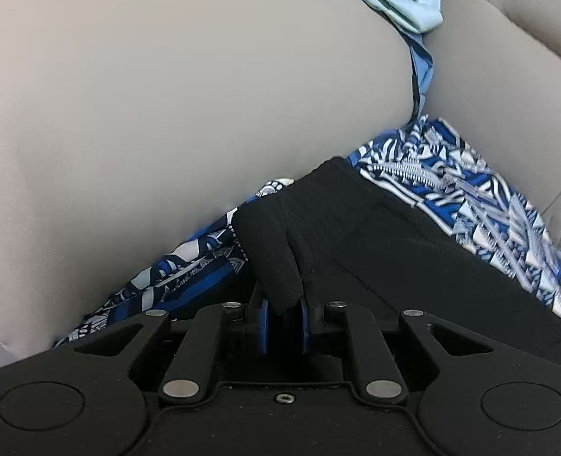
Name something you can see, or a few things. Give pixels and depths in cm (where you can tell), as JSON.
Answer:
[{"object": "black pants", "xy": [402, 247]}, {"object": "beige leather sofa", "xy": [148, 98], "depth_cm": 17.4}, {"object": "blue-and-white geometric-print cloth", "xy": [472, 191]}]

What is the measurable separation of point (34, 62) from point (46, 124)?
3.7 centimetres

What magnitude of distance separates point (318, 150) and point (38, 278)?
0.235m

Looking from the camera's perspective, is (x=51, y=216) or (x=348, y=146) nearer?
(x=51, y=216)

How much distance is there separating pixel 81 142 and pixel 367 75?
1.004 feet

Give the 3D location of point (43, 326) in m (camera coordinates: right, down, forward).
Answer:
(-0.124, 0.054, 0.145)

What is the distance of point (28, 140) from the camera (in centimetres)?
12.9

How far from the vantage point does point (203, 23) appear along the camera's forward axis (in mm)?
206

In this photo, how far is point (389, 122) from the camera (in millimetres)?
397

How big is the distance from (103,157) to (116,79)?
4.5cm

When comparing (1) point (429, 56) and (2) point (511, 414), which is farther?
(1) point (429, 56)

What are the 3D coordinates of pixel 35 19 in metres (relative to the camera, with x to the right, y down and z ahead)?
(-0.137, -0.111, 0.128)

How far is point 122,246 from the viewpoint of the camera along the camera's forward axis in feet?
0.563

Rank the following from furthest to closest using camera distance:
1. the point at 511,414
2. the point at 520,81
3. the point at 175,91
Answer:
the point at 520,81 > the point at 175,91 > the point at 511,414

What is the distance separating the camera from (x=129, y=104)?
0.166 m

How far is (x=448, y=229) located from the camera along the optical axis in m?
0.300

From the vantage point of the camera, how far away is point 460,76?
0.435 metres

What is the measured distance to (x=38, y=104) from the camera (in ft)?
0.432
